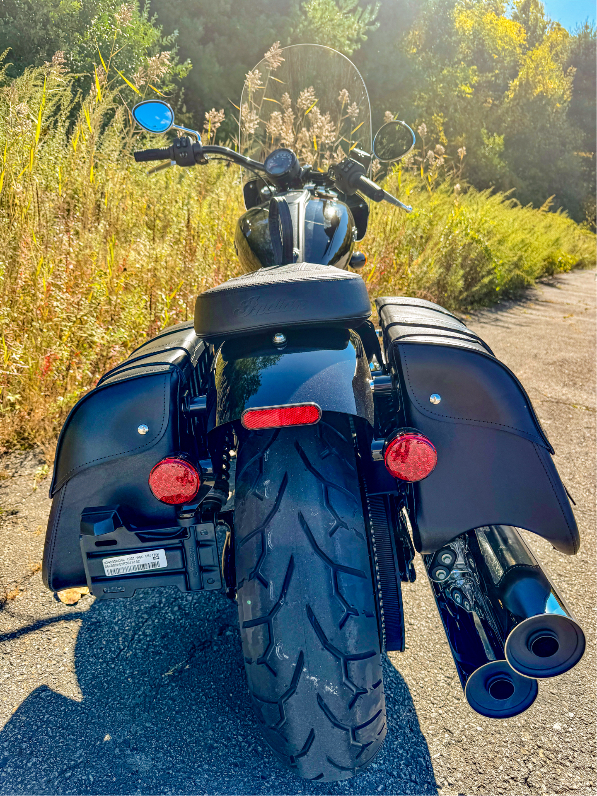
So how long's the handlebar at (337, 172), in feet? 2.6 feet
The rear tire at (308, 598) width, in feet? 0.7 feet
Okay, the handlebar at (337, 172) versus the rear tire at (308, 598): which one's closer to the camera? The rear tire
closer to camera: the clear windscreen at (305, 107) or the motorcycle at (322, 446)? The motorcycle
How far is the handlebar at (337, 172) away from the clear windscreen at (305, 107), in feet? 1.6 feet
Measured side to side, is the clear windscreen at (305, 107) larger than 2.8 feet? No
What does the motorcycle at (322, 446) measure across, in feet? 2.8 feet
